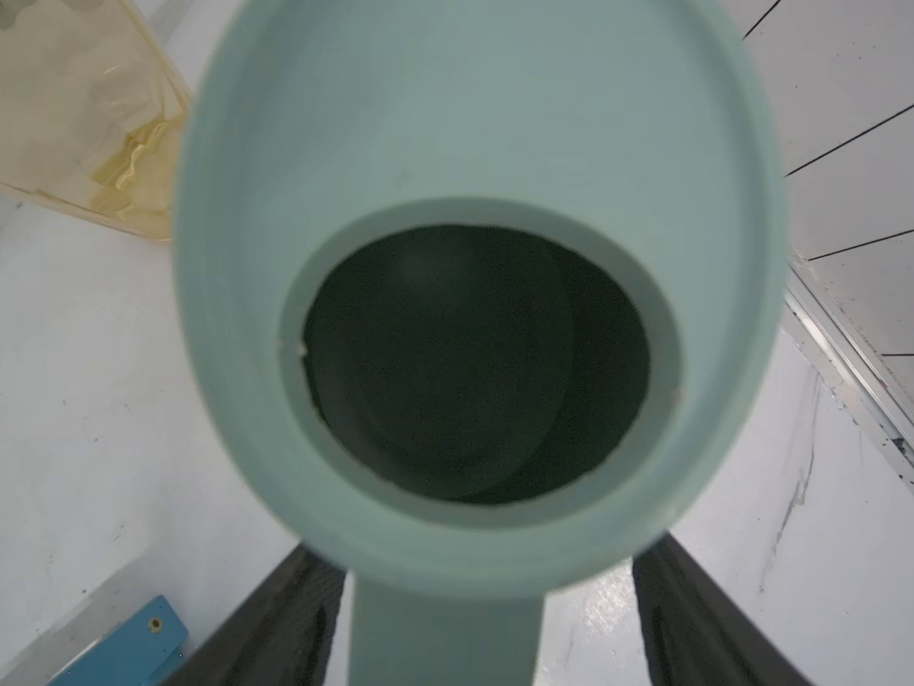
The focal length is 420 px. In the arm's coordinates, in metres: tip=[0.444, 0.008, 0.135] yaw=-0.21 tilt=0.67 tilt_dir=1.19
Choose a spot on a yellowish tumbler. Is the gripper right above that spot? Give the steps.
Yellowish tumbler: pixel (36, 79)
Spot straight below the gripper: (464, 467)
Offset right in the image ≈ -0.120 m
Offset up in the image ≈ 0.107 m
Image right, in the arm's axes = (cos(yaw), sin(yaw)) = (cos(-0.21), sin(-0.21)) = (0.978, -0.208)
Image up, in the arm's axes = (-sin(yaw), cos(yaw)) = (0.208, 0.978)
Move = offset right * image right + offset up * image up = -0.120 * (0.978, -0.208) + 0.107 * (0.208, 0.978) = (-0.095, 0.130) m
Goal = tip + move = (0.444, 0.008) + (-0.095, 0.130) = (0.349, 0.138) m
Length of the move = sqrt((-0.095)^2 + 0.130^2) = 0.161 m
Lined up (within 0.02 m)? 0.161 >= 0.02, so no
